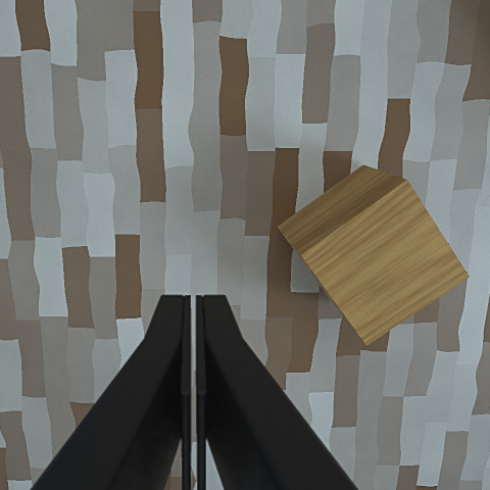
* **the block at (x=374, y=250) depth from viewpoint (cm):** 22
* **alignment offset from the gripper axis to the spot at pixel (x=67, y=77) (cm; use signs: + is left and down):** 6, -6
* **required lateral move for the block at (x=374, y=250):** right
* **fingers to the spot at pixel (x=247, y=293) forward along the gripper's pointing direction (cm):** 15
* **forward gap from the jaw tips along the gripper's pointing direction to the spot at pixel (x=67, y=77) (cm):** 14
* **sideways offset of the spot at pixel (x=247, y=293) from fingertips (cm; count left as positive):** -3
